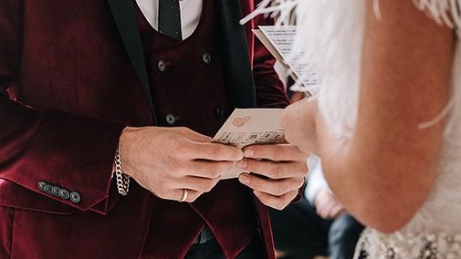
### Is the printed vow card @ (251, 130) less than 2.7 metres out from the lens?
(A) No (B) Yes
B

### Of the two, point (410, 186) and the jacket lapel @ (223, 5), which is closest to the camera?
(A) point (410, 186) (B) the jacket lapel @ (223, 5)
A

### Point (67, 109) is how far from the camera?
(A) 0.91 metres (B) 5.64 metres (C) 3.07 metres (D) 1.67 metres
D

### distance camera the burgundy velvet waistcoat @ (201, 118)
(A) 0.40 metres (B) 1.75 metres (C) 0.19 metres (D) 0.84 metres
B

### What's the camera depth reading for point (154, 103)?
(A) 1.72 metres (B) 0.99 metres (C) 2.99 metres
A

### How far are the jacket lapel @ (223, 5) and the printed vow card @ (251, 130) from each other?
(A) 0.12 metres (B) 0.22 metres
B

### Judge whether point (124, 107) lies more than 0.9 metres away from the camera.
(A) Yes (B) No
A

